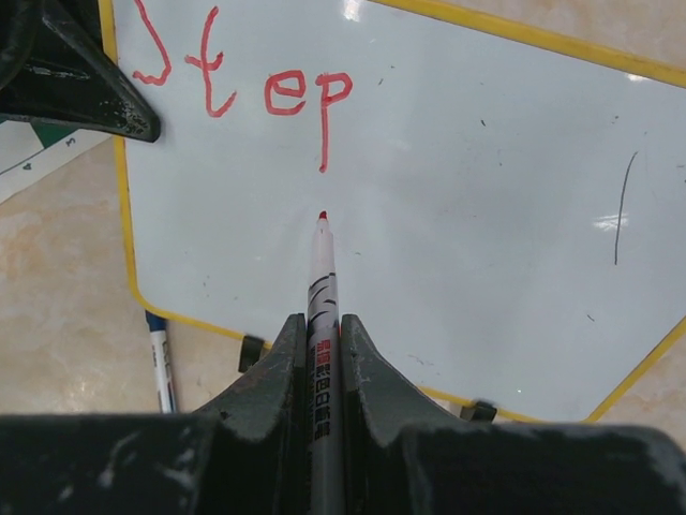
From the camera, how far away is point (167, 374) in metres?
0.316

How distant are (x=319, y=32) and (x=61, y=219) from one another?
260 mm

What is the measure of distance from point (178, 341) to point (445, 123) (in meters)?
0.236

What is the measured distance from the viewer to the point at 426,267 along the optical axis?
9.43 inches

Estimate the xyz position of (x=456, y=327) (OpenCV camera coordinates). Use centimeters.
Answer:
(6.3, 3.9, 25.9)

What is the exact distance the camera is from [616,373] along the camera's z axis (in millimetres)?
257

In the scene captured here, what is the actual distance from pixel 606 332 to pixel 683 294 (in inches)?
1.54

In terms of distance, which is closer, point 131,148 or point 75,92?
point 75,92

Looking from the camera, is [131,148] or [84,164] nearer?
[131,148]

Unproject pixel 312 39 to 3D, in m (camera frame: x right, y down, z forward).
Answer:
(-0.012, -0.087, 0.185)

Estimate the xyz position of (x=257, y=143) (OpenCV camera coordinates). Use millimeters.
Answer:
(-40, -53, 217)

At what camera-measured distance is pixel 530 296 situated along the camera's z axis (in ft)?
0.780

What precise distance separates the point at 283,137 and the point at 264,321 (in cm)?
12.1

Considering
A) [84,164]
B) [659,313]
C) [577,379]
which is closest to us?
[659,313]

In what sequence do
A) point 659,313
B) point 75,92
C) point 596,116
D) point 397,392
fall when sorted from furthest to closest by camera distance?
1. point 659,313
2. point 75,92
3. point 596,116
4. point 397,392

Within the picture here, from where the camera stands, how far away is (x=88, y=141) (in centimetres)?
34.6

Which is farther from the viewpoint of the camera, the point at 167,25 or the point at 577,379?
the point at 577,379

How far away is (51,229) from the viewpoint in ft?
1.109

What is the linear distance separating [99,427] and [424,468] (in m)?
0.024

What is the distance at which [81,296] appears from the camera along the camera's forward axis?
0.331 meters

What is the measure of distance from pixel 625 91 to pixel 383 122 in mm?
94

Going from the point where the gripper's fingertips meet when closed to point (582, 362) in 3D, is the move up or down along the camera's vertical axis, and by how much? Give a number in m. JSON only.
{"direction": "down", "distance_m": 0.037}

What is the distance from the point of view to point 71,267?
0.334 m

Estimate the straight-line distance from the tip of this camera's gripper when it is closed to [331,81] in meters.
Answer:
0.105

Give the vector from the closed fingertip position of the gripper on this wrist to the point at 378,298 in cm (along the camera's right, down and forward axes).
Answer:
(2.4, 0.2, 10.9)

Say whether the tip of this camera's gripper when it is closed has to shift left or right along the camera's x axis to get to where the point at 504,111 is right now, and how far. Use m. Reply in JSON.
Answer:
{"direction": "right", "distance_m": 0.070}

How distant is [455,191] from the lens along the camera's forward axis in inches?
8.35
